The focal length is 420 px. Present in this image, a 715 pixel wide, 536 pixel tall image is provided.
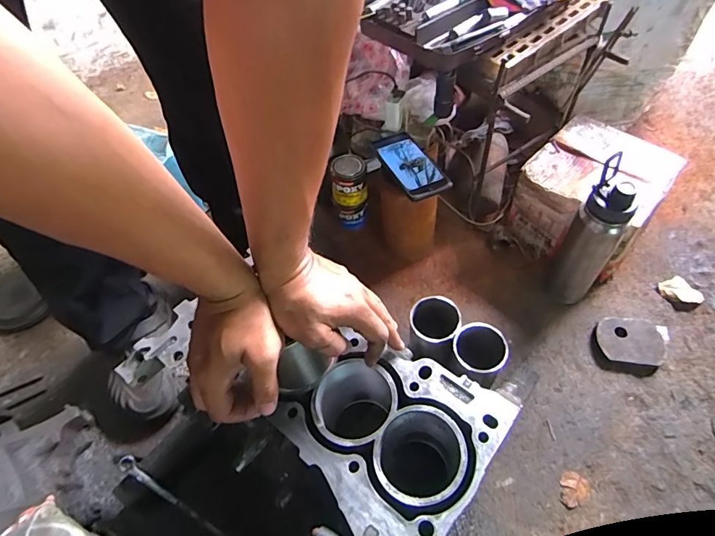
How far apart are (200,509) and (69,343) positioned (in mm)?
417

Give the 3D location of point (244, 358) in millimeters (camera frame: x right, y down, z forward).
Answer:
(-88, 72, 343)

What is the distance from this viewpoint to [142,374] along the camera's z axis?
486 millimetres

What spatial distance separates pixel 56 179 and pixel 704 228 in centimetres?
105.7

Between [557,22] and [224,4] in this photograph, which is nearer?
[224,4]

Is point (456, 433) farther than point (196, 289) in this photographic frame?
Yes

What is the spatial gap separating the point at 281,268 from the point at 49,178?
154 millimetres

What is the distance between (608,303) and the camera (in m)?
0.750

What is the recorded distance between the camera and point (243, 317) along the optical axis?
342 millimetres

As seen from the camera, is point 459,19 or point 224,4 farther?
point 459,19

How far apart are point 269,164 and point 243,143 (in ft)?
0.072

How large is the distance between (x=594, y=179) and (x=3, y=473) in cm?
99.3

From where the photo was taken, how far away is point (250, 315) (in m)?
0.343

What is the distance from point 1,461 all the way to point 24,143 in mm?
602

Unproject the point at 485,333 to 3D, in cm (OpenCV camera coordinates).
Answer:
(19.3, 9.8, 62.4)

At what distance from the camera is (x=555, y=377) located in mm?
692

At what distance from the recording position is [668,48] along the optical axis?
931 millimetres

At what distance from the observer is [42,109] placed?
0.701 ft

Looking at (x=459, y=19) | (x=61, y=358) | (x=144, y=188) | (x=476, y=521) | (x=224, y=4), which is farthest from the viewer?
(x=61, y=358)

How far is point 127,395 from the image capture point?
2.288ft

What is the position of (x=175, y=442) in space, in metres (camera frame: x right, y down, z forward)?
(-0.263, 0.254, 0.641)

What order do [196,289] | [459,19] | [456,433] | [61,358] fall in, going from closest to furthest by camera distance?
[196,289], [456,433], [459,19], [61,358]

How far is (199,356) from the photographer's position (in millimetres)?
350
